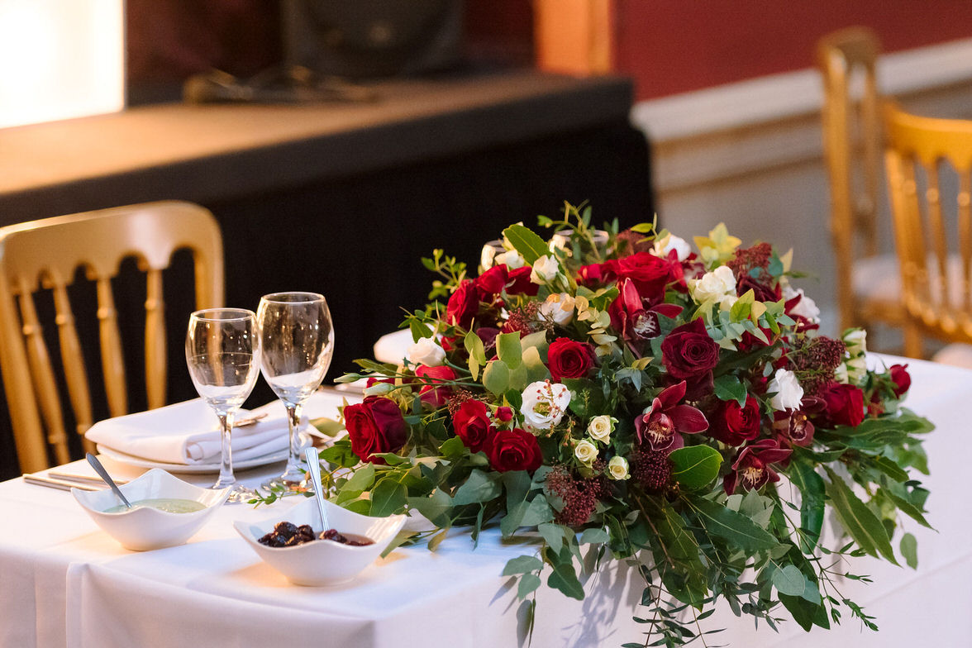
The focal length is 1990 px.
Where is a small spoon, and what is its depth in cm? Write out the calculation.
Position in the image: (317, 483)
Endpoints: (309, 448), (325, 531)
Size in the image = sqrt((325 - 309)**2 + (531 - 448)**2) = 85 px
Real size ~ 7.4 cm
Distance = focal length * real size / size in the image = 1990 * 7.4 / 85 = 173.2 cm
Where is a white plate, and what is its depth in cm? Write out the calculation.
Position in the image: (193, 467)
Endpoints: (97, 449), (280, 462)
Size in the image = sqrt((280 - 97)**2 + (462 - 449)**2) = 183 px
Real size ~ 18.6 cm
Distance = focal length * real size / size in the image = 1990 * 18.6 / 183 = 202.3 cm
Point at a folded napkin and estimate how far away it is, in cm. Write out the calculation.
Position in the image: (188, 435)
Endpoints: (85, 435), (286, 435)
Size in the image = 286 - 85 = 201 px
Real size ~ 20.5 cm
Distance = focal length * real size / size in the image = 1990 * 20.5 / 201 = 203.0 cm
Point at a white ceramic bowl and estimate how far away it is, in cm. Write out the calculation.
Position in the image: (324, 550)
Endpoints: (248, 544), (397, 533)
Size in the image = sqrt((397 - 248)**2 + (544 - 533)**2) = 149 px
Real size ~ 12.6 cm
Distance = focal length * real size / size in the image = 1990 * 12.6 / 149 = 168.3 cm
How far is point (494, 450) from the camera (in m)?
1.734
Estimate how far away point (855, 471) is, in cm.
193.7
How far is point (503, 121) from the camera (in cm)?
387.5
